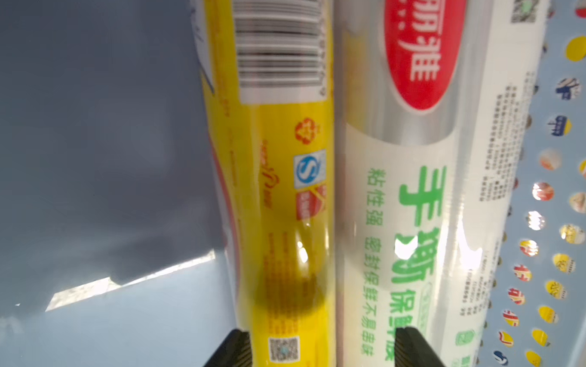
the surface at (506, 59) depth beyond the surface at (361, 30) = 0.021 metres.
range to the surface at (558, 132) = 0.114 metres.
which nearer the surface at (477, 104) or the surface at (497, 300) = The surface at (477, 104).
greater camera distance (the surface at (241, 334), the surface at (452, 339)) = The surface at (452, 339).
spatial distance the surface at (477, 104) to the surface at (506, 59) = 0.018 metres.
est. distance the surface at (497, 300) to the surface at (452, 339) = 0.037 metres.
